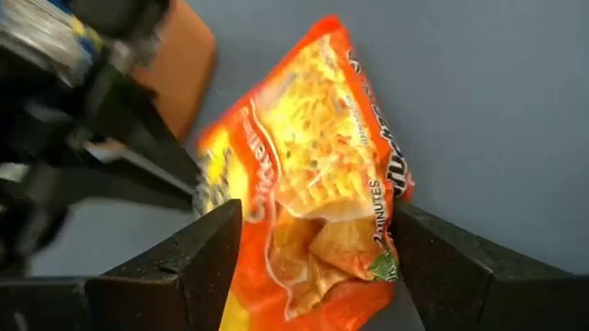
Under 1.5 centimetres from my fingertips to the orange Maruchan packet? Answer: No.
